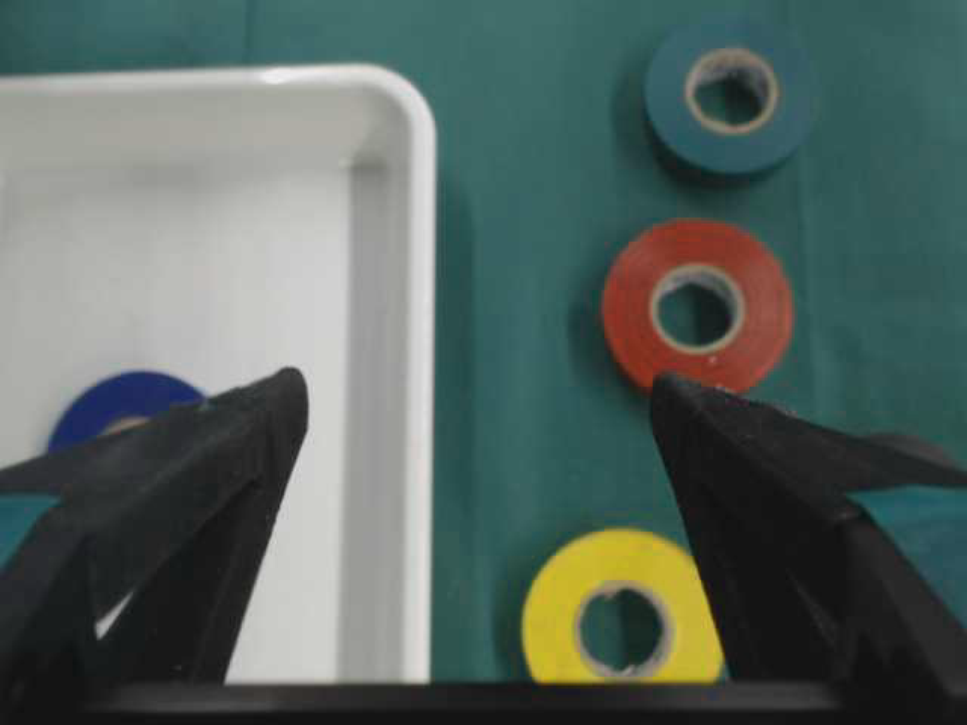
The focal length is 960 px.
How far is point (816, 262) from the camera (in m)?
0.402
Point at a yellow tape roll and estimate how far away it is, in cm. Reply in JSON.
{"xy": [606, 562], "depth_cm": 36.4}
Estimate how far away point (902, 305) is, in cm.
39.6
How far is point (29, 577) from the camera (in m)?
0.089
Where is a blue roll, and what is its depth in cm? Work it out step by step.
Pixel: (747, 52)
Opposite edges: (645, 96), (813, 96)
Apparent span = 813 - 645 = 168 px
Real span ≈ 6.9 cm
Depth = focal length * real span / apparent span = 960 * 6.9 / 168 = 39.4 cm
